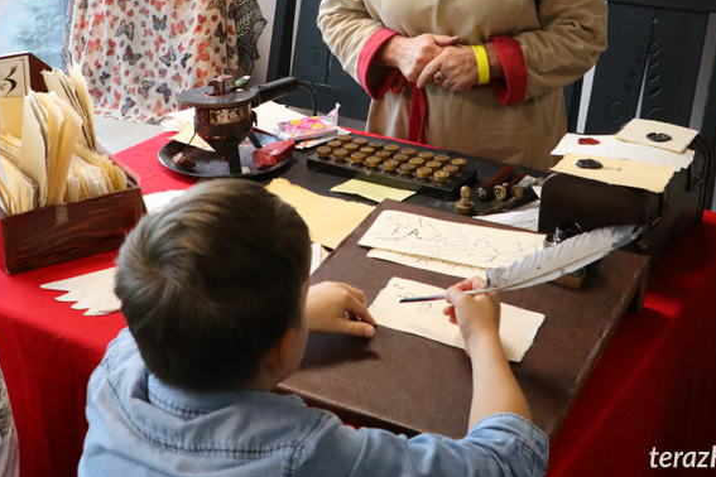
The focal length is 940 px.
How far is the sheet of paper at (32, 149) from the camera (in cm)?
146.3
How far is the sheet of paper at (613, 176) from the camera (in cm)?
142.8
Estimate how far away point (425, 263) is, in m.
1.409
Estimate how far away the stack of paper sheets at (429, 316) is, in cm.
142.0
